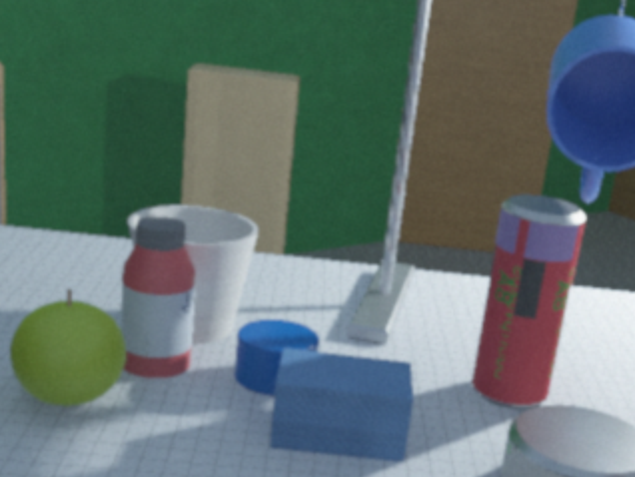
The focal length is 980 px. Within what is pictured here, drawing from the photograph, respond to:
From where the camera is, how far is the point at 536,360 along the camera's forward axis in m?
0.62

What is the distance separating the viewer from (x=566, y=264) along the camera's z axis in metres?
0.61

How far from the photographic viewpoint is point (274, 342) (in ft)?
2.05

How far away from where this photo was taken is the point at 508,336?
62.1 cm

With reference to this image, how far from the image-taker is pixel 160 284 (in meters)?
0.61

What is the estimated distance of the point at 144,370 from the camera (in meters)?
0.63

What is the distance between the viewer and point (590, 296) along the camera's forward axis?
868 mm

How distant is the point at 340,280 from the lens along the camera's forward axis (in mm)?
841

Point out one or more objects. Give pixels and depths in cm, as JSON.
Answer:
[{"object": "mug", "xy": [610, 98], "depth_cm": 71.6}, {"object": "block", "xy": [342, 406], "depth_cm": 54.9}]
